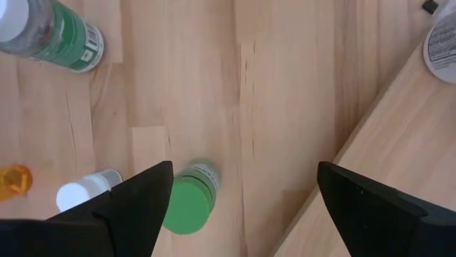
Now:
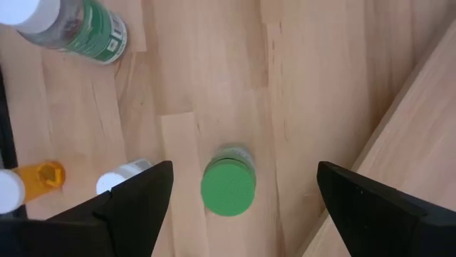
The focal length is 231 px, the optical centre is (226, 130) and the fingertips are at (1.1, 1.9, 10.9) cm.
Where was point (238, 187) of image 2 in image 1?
[193, 206]
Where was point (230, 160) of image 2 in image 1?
[190, 178]
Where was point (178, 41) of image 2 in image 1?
[154, 55]
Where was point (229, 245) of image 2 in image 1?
out of view
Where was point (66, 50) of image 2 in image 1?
[35, 59]
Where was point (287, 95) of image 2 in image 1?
[257, 114]
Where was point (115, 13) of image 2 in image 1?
[92, 25]
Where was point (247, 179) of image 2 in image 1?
[203, 199]
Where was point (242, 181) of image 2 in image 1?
[198, 201]
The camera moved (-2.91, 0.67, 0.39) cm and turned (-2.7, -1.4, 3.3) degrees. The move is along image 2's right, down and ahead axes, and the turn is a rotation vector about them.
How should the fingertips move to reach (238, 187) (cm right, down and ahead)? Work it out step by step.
Match in image 1: (193, 206)
Lens distortion: small
Corrected for the turn = (193, 206) rotated by (2.7, 1.4, -3.3) degrees = (203, 195)
Parallax in x = 203 - 238 = -35 px
Pixels from centre = 203 - 226 = -23 px
Depth = (focal length * move right - pixels from centre * move ahead) / parallax = (231 * (-2.91) - (-23) * 0.39) / (-35) = (-672.21 - (-8.97)) / (-35) = -663.24 / (-35) = 18.9 cm
Right of the camera = (x - centre x) * depth / focal length = (238 - 226) * 18.9 / 231 = 1.0 cm
Down from the camera = (y - centre y) * depth / focal length = (187 - 130) * 18.9 / 231 = 4.7 cm
From the fingertips = (right, down, depth) - fingertips = (1.0, 4.7, 18.9) - (1.1, 1.9, 10.9) = (-0.1, 2.8, 8.0) cm
Between the fingers? no
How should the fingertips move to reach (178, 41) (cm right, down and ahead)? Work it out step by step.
Match in image 1: (154, 55)
Lens distortion: small
Corrected for the turn = (154, 55) rotated by (2.7, 1.4, -3.3) degrees = (155, 48)
Parallax in x = 155 - 178 = -23 px
Pixels from centre = 155 - 226 = -71 px
Depth = (focal length * move right - pixels from centre * move ahead) / parallax = (231 * (-2.91) - (-71) * 0.39) / (-23) = (-672.21 - (-27.69)) / (-23) = -644.52 / (-23) = 28.0 cm
Right of the camera = (x - centre x) * depth / focal length = (178 - 226) * 28.0 / 231 = -5.8 cm
Down from the camera = (y - centre y) * depth / focal length = (41 - 130) * 28.0 / 231 = -10.8 cm
From the fingertips = (right, down, depth) - fingertips = (-5.8, -10.8, 28.0) - (1.1, 1.9, 10.9) = (-6.9, -12.7, 17.1) cm
Between the fingers? no
